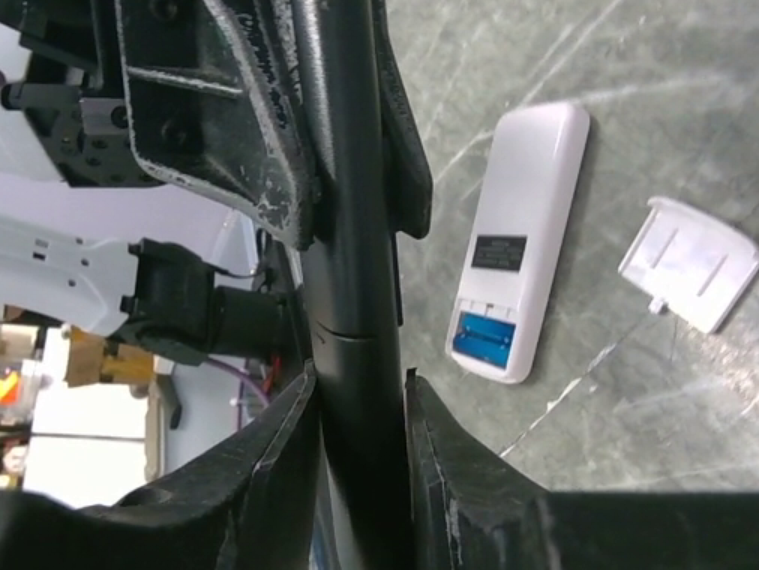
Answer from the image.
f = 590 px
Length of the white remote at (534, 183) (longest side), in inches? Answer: Maybe 5.2 in.
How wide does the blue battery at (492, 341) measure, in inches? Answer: Close to 0.8 in.
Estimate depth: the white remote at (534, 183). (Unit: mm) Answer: Roughly 274 mm from the viewpoint.
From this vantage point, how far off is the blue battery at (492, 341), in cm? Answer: I'd say 28.6 cm.
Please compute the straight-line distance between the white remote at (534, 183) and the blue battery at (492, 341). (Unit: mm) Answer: I get 77 mm.
